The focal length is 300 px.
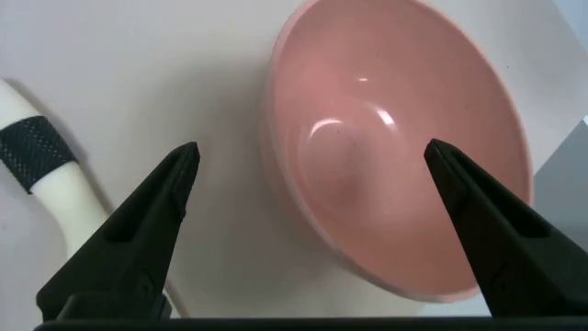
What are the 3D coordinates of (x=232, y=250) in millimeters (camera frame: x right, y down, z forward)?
(-35, 46, 170)

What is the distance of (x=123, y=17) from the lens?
180 millimetres

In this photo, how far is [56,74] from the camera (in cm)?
15.8

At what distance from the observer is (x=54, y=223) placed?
0.462ft

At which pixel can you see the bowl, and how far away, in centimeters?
[403, 157], 21.1 centimeters

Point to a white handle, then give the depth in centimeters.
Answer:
(48,177), 13.4 centimeters

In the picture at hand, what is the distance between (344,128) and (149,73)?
0.130m

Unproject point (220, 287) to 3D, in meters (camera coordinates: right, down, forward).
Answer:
(-0.041, 0.064, 0.163)

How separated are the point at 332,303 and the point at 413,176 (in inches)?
3.89

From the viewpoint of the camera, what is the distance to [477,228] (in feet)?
0.315

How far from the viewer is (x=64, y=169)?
138 millimetres

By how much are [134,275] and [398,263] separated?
0.399 ft

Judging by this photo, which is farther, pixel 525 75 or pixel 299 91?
pixel 525 75

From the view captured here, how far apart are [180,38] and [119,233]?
151 mm

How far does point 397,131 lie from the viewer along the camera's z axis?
0.697ft

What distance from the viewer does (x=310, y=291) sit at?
18.2 centimetres

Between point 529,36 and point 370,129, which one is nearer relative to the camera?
point 370,129

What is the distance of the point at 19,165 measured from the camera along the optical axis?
132 mm

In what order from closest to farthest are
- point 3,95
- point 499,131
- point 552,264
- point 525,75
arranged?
1. point 552,264
2. point 3,95
3. point 499,131
4. point 525,75
